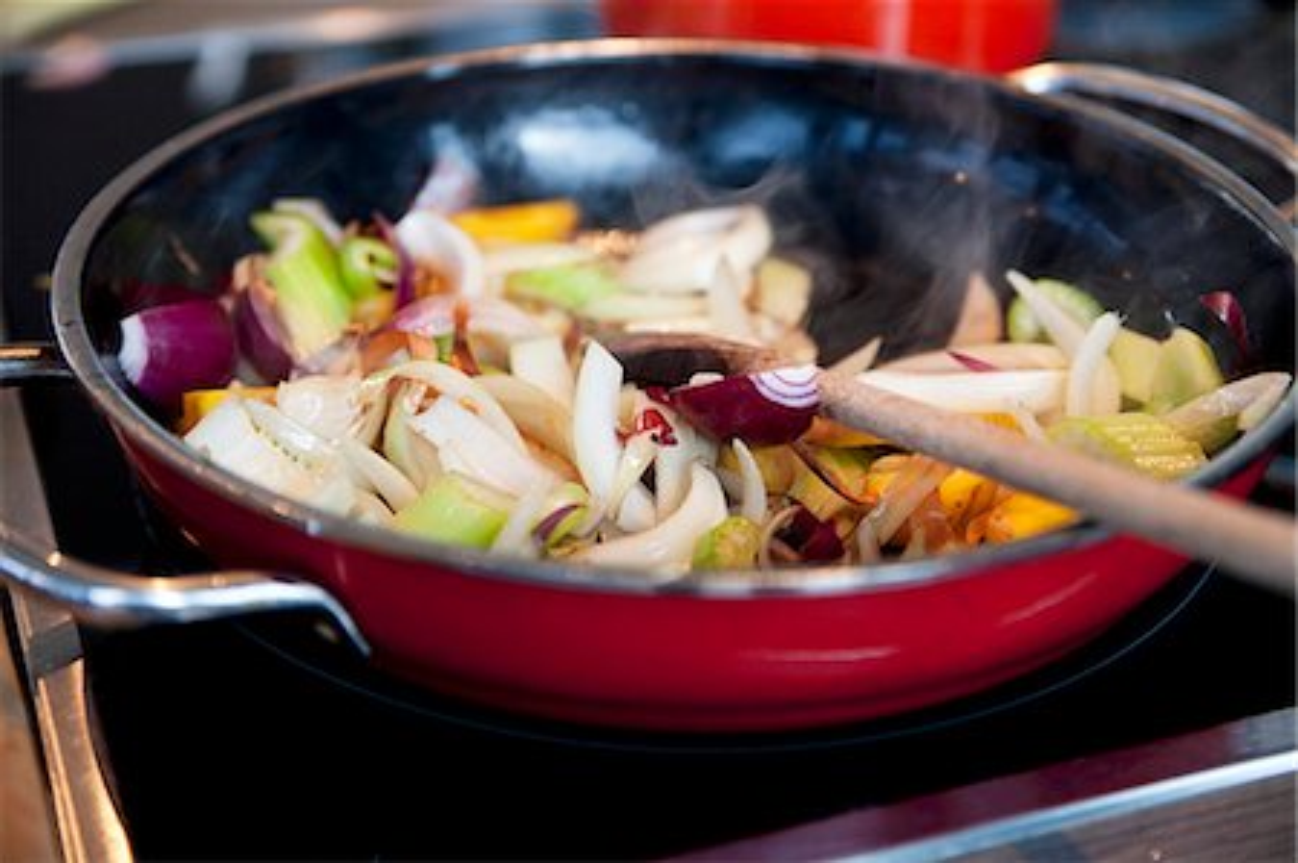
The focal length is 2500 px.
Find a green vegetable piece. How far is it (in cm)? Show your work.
Location: (1132, 443)
Edges: (1054, 425), (1207, 460)
Size in pixels = sqrt((1207 - 1054)^2 + (460 - 425)^2) = 157 px
Physical size: about 3.8 cm
Distance from the camera = focal length * physical size / size in pixels = 2500 * 3.8 / 157 = 60.5 cm
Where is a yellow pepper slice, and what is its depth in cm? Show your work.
Location: (520, 223)
Edges: (451, 220), (581, 215)
Size in pixels = sqrt((581 - 451)^2 + (220 - 215)^2) = 130 px
Physical size: about 4.1 cm
Distance from the camera = focal length * physical size / size in pixels = 2500 * 4.1 / 130 = 78.8 cm
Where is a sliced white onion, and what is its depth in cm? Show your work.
Location: (979, 391)
Edges: (858, 376), (1062, 393)
Size in pixels = sqrt((1062 - 858)^2 + (393 - 376)^2) = 205 px
Physical size: about 5.4 cm
Distance from the camera = focal length * physical size / size in pixels = 2500 * 5.4 / 205 = 65.9 cm
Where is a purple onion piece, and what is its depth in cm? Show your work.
Location: (751, 405)
Edges: (670, 405), (817, 402)
Size in pixels = sqrt((817 - 670)^2 + (405 - 402)^2) = 147 px
Physical size: about 3.6 cm
Distance from the camera = focal length * physical size / size in pixels = 2500 * 3.6 / 147 = 61.2 cm
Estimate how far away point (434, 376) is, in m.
0.627
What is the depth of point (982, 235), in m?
0.753
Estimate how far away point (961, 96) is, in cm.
75.7
